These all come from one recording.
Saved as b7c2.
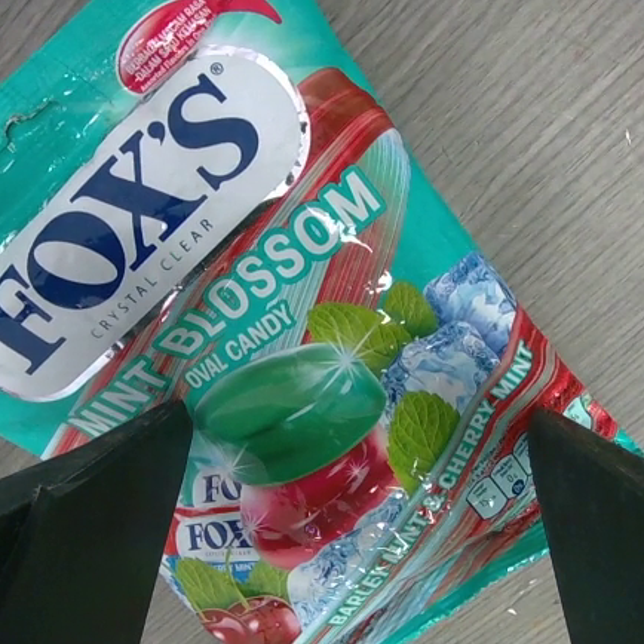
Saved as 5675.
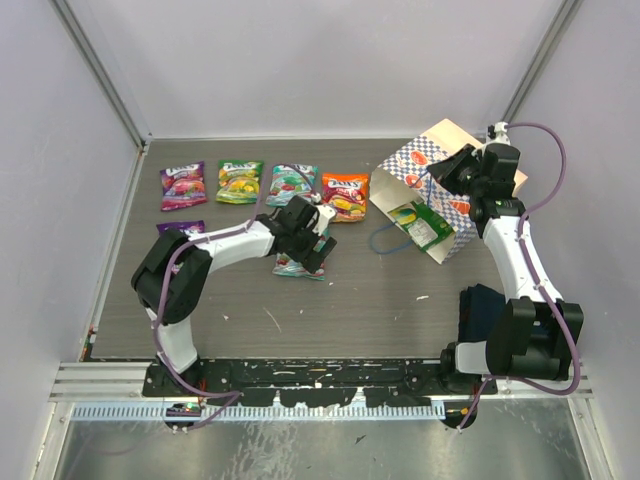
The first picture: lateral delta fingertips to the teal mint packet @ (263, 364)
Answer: The left/right gap between the gripper fingers and the teal mint packet @ (263, 364) measures 2.1cm left.
